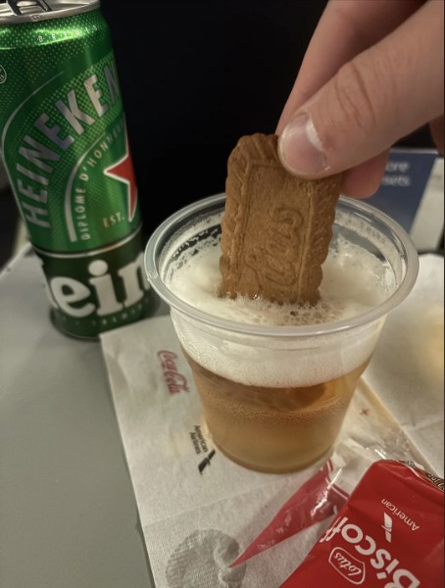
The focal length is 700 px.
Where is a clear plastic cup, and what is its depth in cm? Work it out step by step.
Position in the image: (282, 363)
Edge pixels: (214, 441), (367, 204)
Size in pixels = √((367 - 214)² + (441 - 204)²) = 282 px
True size ≈ 8.7 cm
Depth = focal length · true size / size in pixels = 700 · 8.7 / 282 = 21.6 cm
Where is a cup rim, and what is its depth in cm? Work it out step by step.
Position in the image: (281, 329)
Edge pixels: (146, 274), (415, 280)
Size in pixels = √((415 - 146)² + (280 - 274)²) = 269 px
True size ≈ 7.7 cm
Depth = focal length · true size / size in pixels = 700 · 7.7 / 269 = 20.0 cm
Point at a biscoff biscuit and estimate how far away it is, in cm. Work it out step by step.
Position in the image: (274, 225)
Edge pixels: (265, 135), (280, 302)
Size in pixels = √((280 - 265)² + (302 - 135)²) = 168 px
True size ≈ 4.9 cm
Depth = focal length · true size / size in pixels = 700 · 4.9 / 168 = 20.4 cm
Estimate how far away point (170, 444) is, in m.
0.238
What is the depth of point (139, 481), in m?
0.226
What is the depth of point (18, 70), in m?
0.219
